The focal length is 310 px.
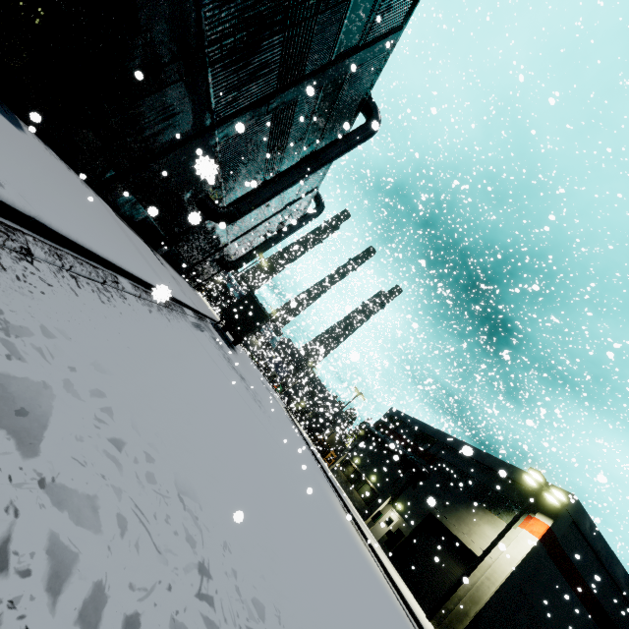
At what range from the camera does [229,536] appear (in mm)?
3229

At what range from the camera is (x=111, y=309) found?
475 cm

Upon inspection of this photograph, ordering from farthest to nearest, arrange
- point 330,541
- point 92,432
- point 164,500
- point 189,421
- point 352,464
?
1. point 352,464
2. point 330,541
3. point 189,421
4. point 164,500
5. point 92,432

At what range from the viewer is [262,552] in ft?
12.2

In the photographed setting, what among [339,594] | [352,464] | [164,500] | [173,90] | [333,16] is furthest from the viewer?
[352,464]

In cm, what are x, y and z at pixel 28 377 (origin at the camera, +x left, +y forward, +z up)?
(193, 212, -43)

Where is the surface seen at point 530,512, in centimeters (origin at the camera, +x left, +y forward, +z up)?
(-1339, 1952, -1229)

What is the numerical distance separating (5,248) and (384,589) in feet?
48.3

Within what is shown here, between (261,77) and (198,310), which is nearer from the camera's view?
(261,77)

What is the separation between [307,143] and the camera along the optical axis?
64.9ft

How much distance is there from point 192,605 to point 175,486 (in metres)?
1.02

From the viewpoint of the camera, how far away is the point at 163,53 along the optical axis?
27.0 ft

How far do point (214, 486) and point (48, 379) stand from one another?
2.28m

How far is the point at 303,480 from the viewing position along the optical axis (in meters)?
11.5

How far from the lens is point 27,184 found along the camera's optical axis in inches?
163

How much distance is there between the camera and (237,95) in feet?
37.7

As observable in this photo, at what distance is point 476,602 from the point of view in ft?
55.7

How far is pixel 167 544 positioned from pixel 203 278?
111 feet

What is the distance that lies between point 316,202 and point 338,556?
3059 centimetres

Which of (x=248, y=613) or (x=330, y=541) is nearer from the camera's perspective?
(x=248, y=613)

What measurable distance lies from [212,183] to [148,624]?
27.2 feet

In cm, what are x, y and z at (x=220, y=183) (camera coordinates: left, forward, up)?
(490, 1642, 685)

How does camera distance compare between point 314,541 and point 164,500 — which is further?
point 314,541
